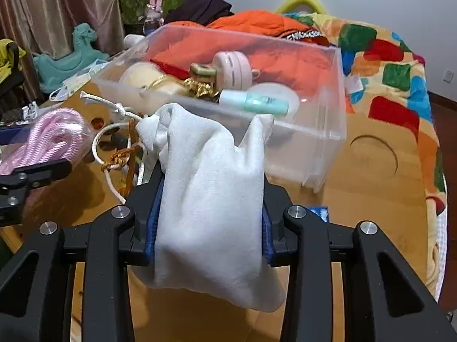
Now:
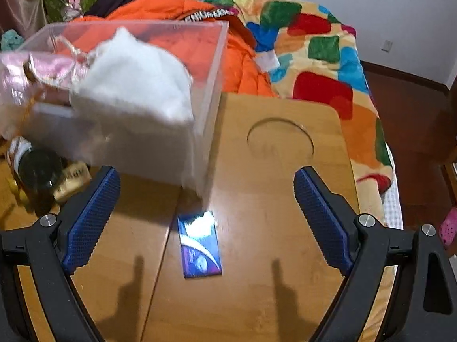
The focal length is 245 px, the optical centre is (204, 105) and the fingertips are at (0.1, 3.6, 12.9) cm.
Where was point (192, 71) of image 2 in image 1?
[298, 86]
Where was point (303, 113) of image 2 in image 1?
[390, 134]
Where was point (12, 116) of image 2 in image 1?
[132, 106]
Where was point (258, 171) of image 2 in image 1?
[357, 176]
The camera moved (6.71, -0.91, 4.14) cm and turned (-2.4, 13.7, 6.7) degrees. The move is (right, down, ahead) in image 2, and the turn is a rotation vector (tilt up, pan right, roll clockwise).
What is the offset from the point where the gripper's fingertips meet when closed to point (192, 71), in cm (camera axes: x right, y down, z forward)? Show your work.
Match in image 1: (298, 86)
Lens distortion: too large to triangulate
Depth ~ 29.4 cm
Right of the camera = (x - centre x) * depth / focal length = (192 - 204) * 29.4 / 245 = -1.4 cm
Down from the camera = (y - centre y) * depth / focal length = (71 - 105) * 29.4 / 245 = -4.1 cm
From the fingertips = (right, down, depth) - fingertips = (-1.4, -4.1, 29.4) - (0.1, 3.6, 12.9) = (-1.5, -7.7, 16.5) cm
Is that point where the fingertips would close? no
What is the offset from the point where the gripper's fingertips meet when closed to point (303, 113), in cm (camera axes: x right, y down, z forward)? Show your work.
Match in image 1: (390, 134)
Lens distortion: too large to triangulate
Depth ~ 26.4 cm
Right of the camera ~ 11.4 cm
Down from the camera ~ 0.9 cm
From the fingertips = (right, down, depth) - fingertips = (11.4, 0.9, 26.4) - (0.1, 3.6, 12.9) = (11.3, -2.7, 13.5) cm
Is that point where the fingertips would close? no
